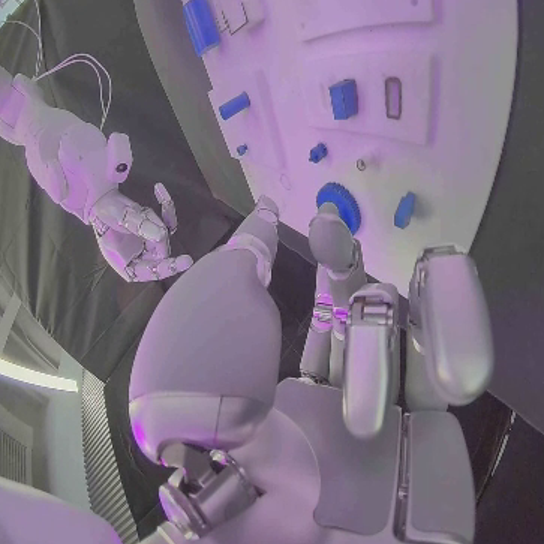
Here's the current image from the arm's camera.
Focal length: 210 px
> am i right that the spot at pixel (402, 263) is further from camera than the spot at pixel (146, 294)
No.
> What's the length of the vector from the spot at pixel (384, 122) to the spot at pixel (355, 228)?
Roughly 10.6 centimeters.
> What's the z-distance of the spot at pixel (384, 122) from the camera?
Roughly 12.0 centimeters.
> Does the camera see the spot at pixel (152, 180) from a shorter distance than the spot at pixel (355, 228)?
No.
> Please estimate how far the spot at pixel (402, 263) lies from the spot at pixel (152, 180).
Roughly 114.8 centimeters.
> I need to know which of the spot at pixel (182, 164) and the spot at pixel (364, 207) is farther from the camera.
The spot at pixel (182, 164).
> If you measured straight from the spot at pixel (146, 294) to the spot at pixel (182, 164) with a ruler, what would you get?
Roughly 65.2 centimeters.
